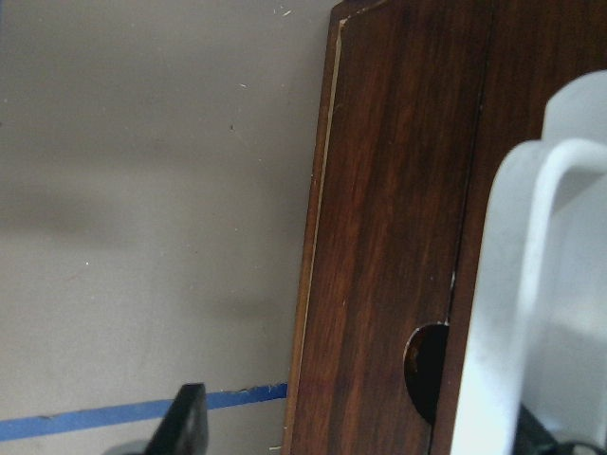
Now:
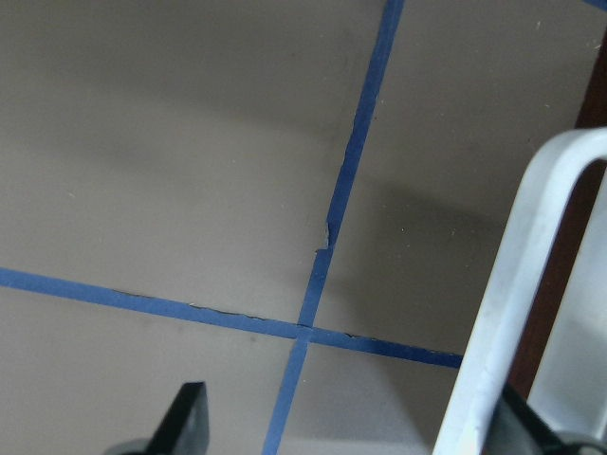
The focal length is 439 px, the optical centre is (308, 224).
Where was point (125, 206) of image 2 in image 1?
out of view
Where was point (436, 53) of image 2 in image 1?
[73, 30]
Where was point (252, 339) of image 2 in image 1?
out of view
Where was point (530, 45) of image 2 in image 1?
[203, 14]
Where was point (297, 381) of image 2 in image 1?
out of view
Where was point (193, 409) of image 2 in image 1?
on the gripper
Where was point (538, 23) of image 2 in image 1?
out of view
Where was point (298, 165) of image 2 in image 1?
out of view
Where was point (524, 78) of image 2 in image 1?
[205, 55]
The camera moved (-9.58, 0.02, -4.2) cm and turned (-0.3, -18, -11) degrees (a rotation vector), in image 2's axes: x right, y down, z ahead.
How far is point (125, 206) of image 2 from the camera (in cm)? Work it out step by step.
Same point in image 1: out of view, so can't triangulate
Depth ≈ 24.0 cm
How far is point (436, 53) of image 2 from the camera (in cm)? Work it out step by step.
Same point in image 1: (73, 30)
Lens distortion: small
Corrected for the turn = (73, 30) rotated by (0.3, 18, 11) degrees = (264, 20)
Shift in x = 264 - 436 = -172 px
Pixels from centre = 264 - 308 = -44 px
Depth = (focal length × move right - pixels from centre × move ahead) / shift = (439 × (-9.58) - (-44) × (-4.2)) / (-172) = (-4205.62 - 184.8) / (-172) = -4390.42 / (-172) = 25.5 cm
